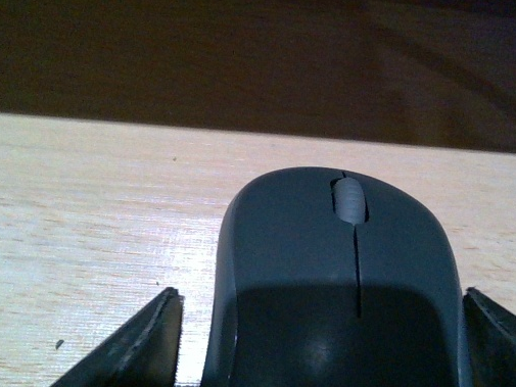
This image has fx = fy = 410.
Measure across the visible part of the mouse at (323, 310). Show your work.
Real span ~ 5.5 cm
Edges: (213, 310), (462, 310)
Apparent span = 462 - 213 = 249 px
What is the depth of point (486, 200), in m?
0.135
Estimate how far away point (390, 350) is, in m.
0.081
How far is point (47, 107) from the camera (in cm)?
13.0
